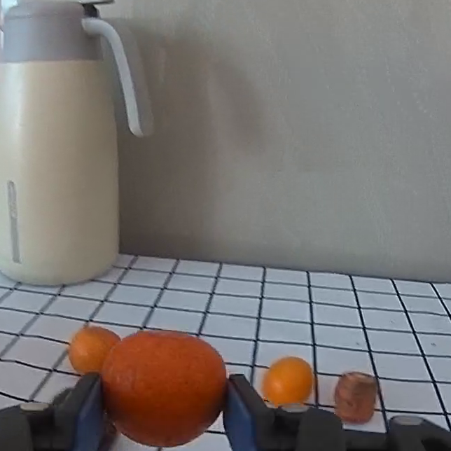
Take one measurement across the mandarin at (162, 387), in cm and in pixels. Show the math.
True size ≈ 3.0 cm
Opposite edges: (160, 446), (165, 331)
Size in the image = √((165 - 160)² + (446 - 331)²) = 115 px
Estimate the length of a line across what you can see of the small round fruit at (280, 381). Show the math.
True size ≈ 3.3 cm
Opposite edges: (262, 381), (313, 381)
Size in the image = 313 - 262 = 51 px
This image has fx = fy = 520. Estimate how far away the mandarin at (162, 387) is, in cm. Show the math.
Depth = focal length × true size / size in the image = 520 × 3.0 / 115 = 13.6 cm
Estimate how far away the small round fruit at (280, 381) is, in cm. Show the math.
Depth = focal length × true size / size in the image = 520 × 3.3 / 51 = 33.6 cm
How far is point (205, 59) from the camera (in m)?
0.529
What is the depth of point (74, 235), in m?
0.489
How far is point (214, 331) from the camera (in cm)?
43.0
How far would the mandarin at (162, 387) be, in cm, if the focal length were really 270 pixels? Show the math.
Depth = focal length × true size / size in the image = 270 × 3.0 / 115 = 7.0 cm
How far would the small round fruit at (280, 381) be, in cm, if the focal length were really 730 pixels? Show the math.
Depth = focal length × true size / size in the image = 730 × 3.3 / 51 = 47.2 cm
